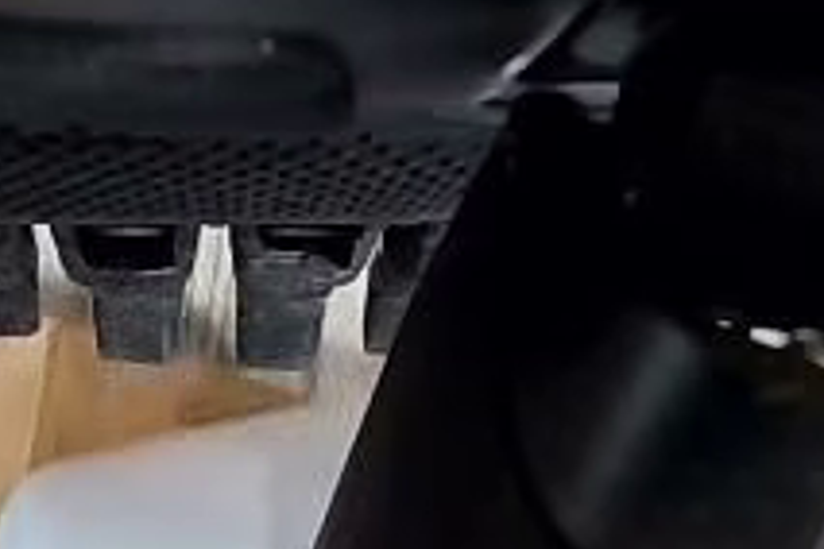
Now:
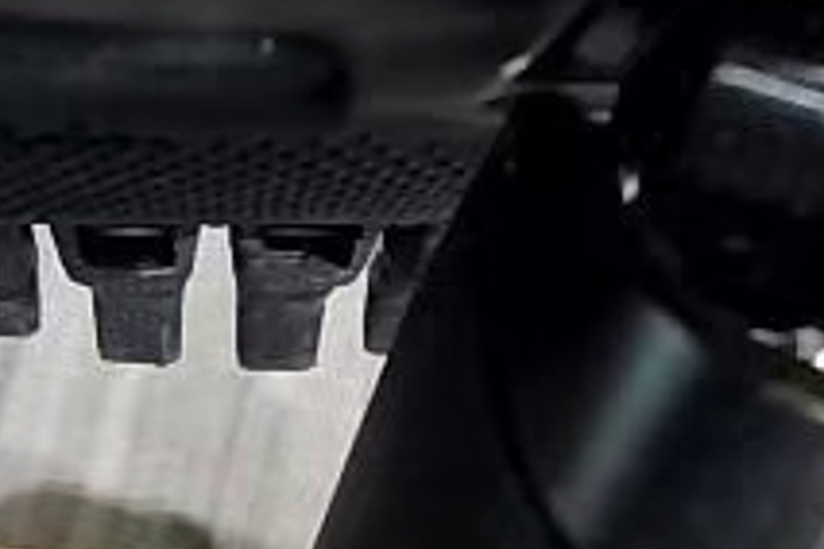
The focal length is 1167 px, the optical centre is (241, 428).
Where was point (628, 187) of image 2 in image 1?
on the gripper
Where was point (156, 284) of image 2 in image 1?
on the gripper
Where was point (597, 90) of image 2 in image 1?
on the gripper
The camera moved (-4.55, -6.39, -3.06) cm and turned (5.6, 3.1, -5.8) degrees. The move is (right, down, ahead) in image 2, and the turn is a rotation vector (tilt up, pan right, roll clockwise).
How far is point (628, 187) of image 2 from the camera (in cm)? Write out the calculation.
Match in image 1: it moves with the camera, so can't triangulate
Depth by eye ≈ 6.5 cm
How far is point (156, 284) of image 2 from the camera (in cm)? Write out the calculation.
Match in image 1: it moves with the camera, so can't triangulate
Depth by eye ≈ 18.0 cm
